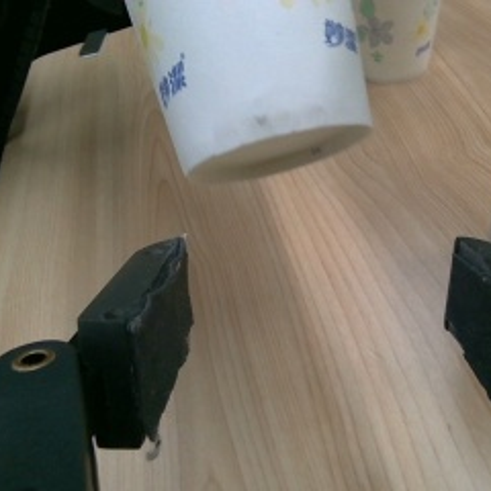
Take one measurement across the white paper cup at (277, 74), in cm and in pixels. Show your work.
Actual span: about 5.0 cm
Edges: (159, 94), (358, 61)
Span in pixels = sqrt((358 - 159)^2 + (94 - 61)^2) = 202 px
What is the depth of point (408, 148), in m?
0.269
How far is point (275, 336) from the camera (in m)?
0.207
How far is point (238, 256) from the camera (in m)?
0.241
